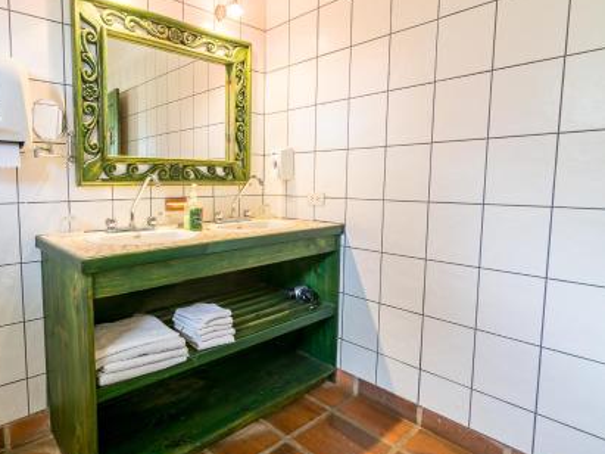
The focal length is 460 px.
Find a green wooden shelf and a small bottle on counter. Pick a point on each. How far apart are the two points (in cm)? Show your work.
Green wooden shelf: pixel (248, 323), depth ≈ 202.1 cm
Small bottle on counter: pixel (193, 211), depth ≈ 201.6 cm
Offset across the image ≈ 55.2 cm
Depth offset = 202.1 − 201.6 = 0.5 cm
Total distance = √(offset across the image² + depth offset²) = √(55.2² + 0.5²) = 55.2 cm
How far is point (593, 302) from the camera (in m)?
1.503
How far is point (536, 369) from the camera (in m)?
1.639
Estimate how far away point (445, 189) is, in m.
1.844
